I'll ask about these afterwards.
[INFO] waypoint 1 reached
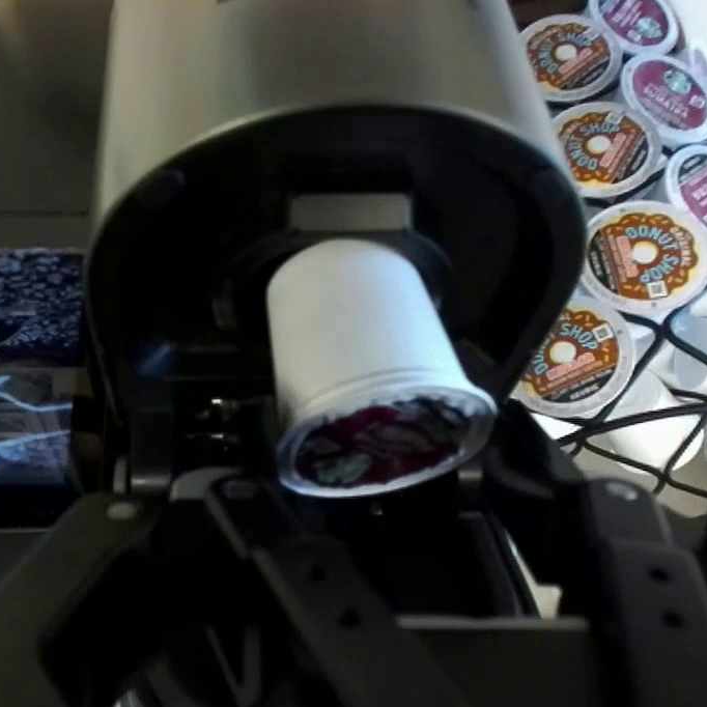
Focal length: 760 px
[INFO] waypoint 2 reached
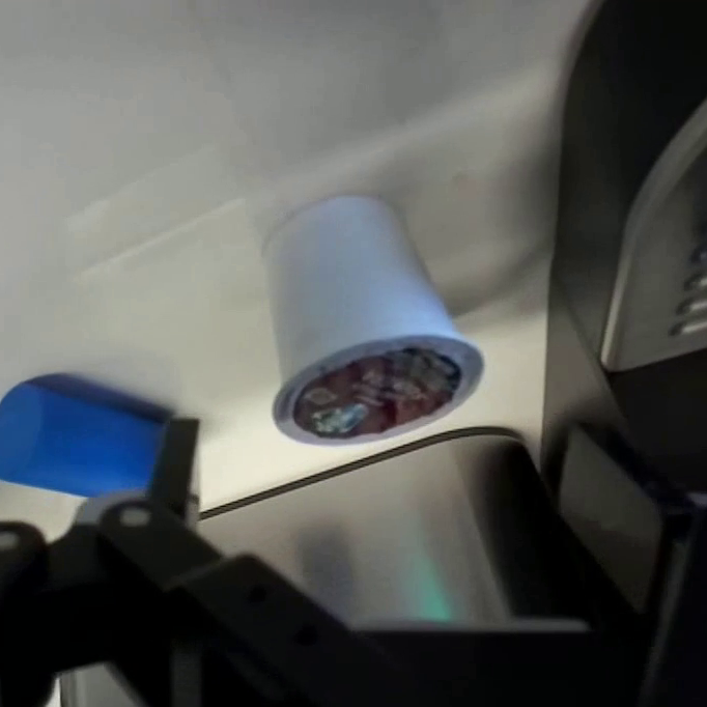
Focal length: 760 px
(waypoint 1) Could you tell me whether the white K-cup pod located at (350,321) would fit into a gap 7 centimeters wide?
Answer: Yep
